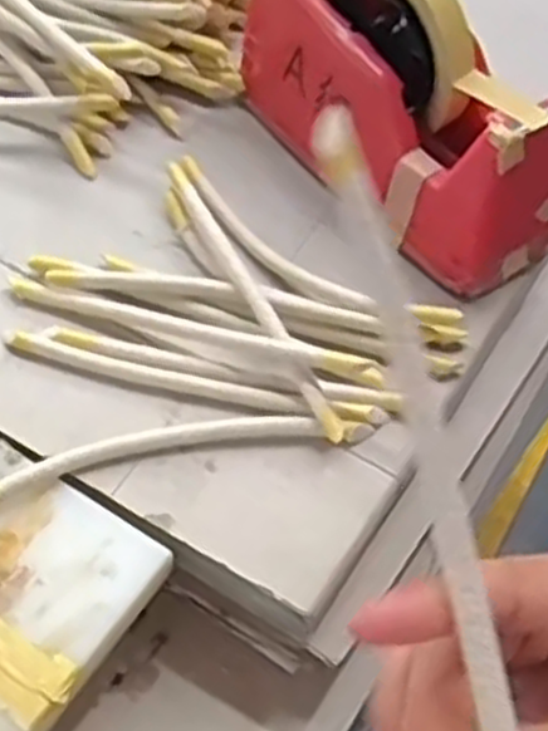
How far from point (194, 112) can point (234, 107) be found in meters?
0.024

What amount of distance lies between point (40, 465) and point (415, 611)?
0.223 m

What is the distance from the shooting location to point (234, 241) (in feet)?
1.700

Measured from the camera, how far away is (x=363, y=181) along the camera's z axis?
0.515 metres

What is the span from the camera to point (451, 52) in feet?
1.529

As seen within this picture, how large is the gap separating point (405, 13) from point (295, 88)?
7.4 centimetres

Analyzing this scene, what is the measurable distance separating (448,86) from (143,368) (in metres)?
0.200

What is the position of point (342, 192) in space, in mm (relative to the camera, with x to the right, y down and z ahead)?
(37, -94, 533)

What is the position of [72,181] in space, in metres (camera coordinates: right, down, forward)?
(-0.114, -0.104, 0.541)

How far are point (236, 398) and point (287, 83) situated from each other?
0.187 meters

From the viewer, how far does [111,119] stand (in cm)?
56.6

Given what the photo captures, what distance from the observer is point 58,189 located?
1.767 ft

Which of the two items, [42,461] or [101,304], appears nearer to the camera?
[42,461]

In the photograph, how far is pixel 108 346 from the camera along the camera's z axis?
1.543 ft

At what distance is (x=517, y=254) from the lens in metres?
0.507

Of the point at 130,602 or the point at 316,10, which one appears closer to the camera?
the point at 130,602

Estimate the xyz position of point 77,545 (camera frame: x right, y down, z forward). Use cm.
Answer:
(-8.6, 7.8, 41.2)

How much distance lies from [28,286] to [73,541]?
0.469 feet

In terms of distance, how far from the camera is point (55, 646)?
38.5 cm

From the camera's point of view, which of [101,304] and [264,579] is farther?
[101,304]

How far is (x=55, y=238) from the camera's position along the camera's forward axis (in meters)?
0.519
